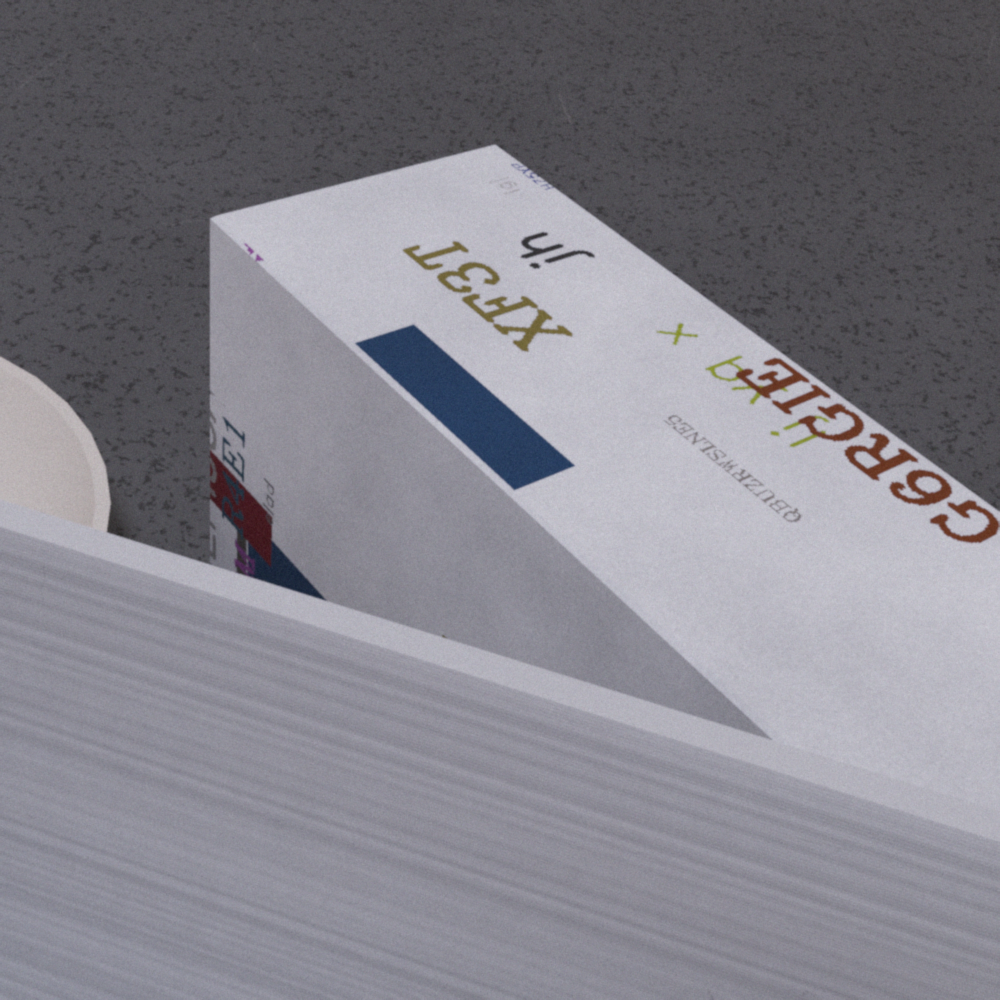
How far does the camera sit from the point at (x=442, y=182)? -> approx. 12.4 inches
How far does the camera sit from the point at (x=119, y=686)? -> approx. 8.3 inches
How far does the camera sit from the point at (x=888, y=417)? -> approx. 17.8 inches
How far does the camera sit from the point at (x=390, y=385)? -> approx. 10.4 inches
